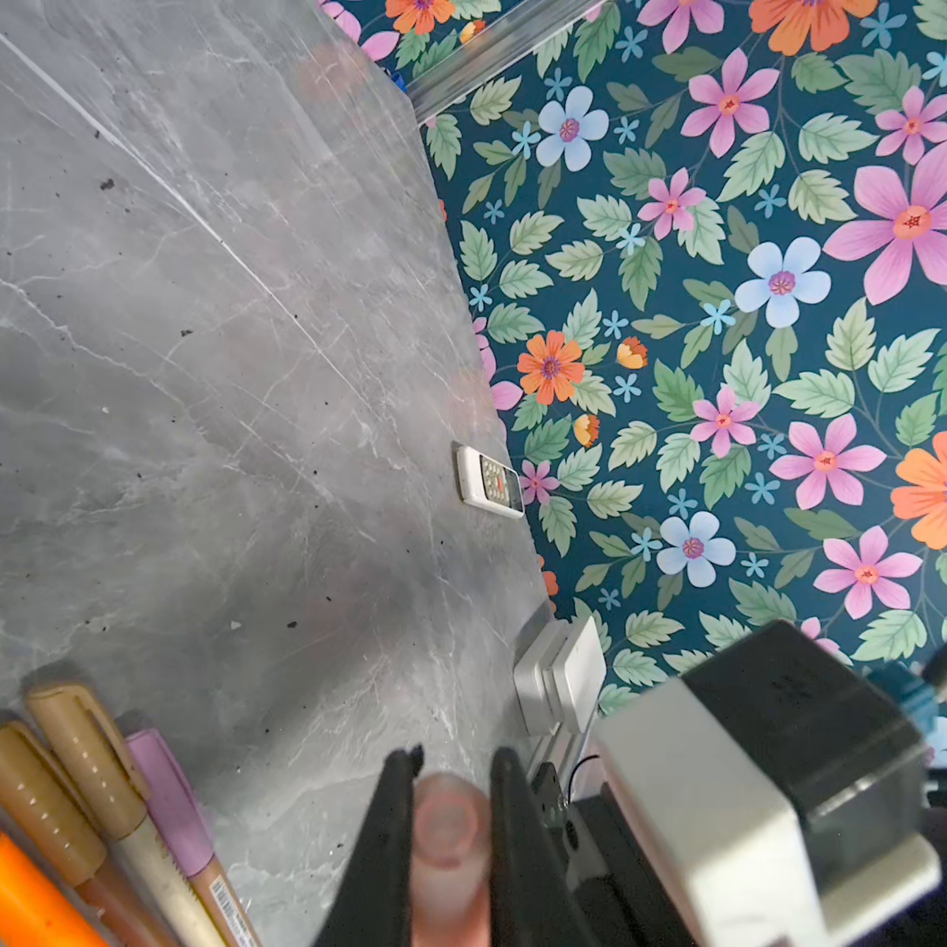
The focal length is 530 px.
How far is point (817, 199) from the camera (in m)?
0.561
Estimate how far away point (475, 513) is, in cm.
53.5
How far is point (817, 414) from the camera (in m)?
0.589
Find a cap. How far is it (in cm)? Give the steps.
Location: (175, 806)
Edge pixels: (136, 733), (204, 867)
Span in the image = √((204 − 136)² + (867 − 733)²) = 150 px
Real span ≈ 5.9 cm
Distance = focal length × real span / span in the image = 530 × 5.9 / 150 = 20.8 cm
